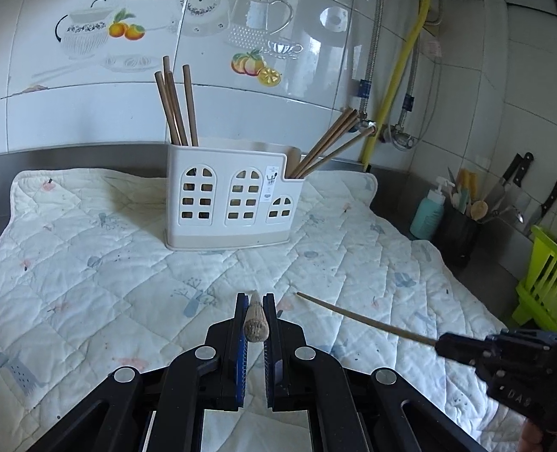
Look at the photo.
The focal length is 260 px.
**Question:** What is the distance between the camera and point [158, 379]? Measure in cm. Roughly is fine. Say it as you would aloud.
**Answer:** Seven centimetres

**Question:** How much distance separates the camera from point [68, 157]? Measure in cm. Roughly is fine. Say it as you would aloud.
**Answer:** Thirty-three centimetres

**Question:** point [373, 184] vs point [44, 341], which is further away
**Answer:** Point [373, 184]

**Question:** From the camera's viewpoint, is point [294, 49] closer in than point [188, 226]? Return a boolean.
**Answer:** False

